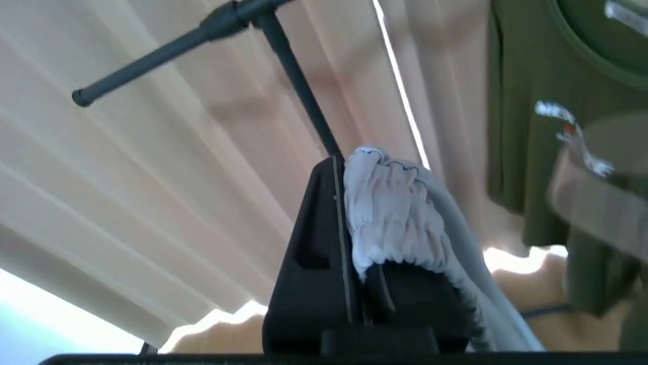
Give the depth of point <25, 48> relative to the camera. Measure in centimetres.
61.8
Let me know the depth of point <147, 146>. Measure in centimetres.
78.1
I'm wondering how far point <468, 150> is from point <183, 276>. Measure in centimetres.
101.8
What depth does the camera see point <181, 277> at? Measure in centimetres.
118.2
